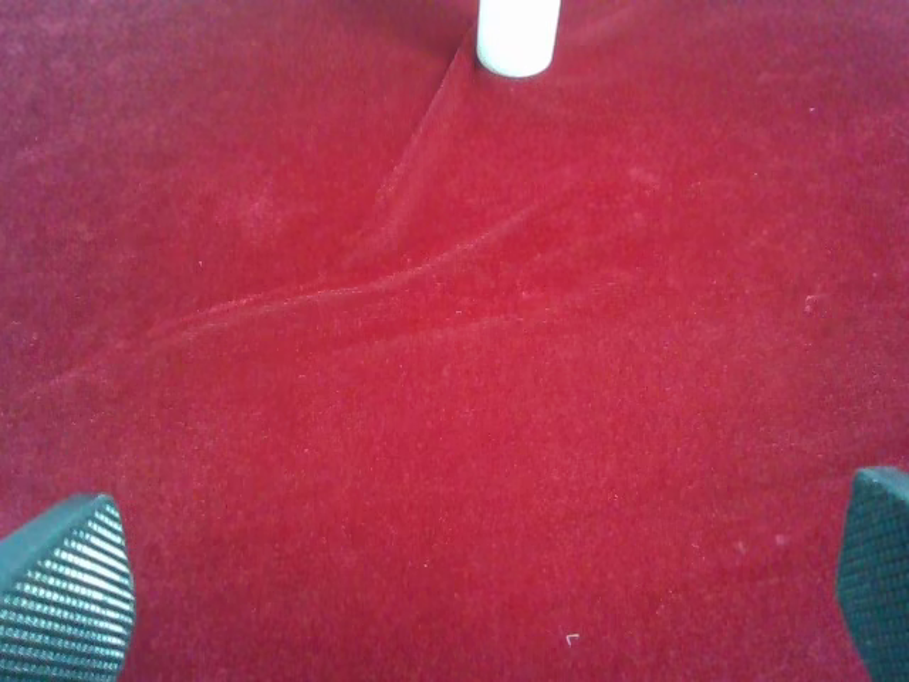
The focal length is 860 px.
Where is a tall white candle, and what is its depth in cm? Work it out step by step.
Location: (514, 31)
Edges: (476, 39), (556, 39)
Apparent size = 556 - 476 = 80 px
Real size ≈ 4.9 cm
Depth = focal length * real size / apparent size = 860 * 4.9 / 80 = 52.7 cm
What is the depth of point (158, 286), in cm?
44.5
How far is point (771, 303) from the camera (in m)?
0.452
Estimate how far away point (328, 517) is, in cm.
37.7
